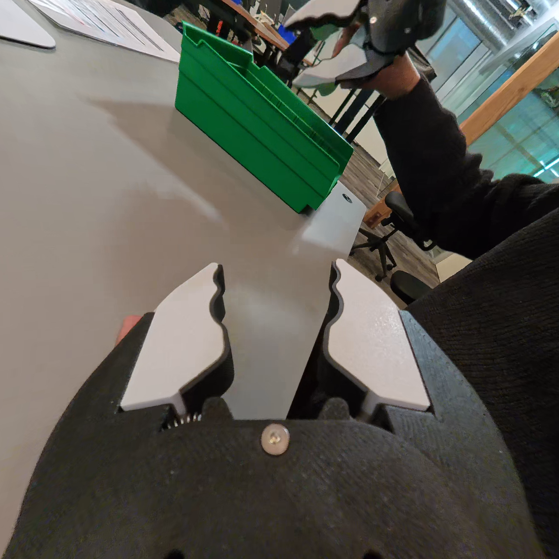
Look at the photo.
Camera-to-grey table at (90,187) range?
~8.2 in
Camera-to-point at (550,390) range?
~6.7 in
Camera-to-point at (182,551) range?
~1.5 in
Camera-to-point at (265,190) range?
~15.4 in
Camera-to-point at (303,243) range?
~14.1 in
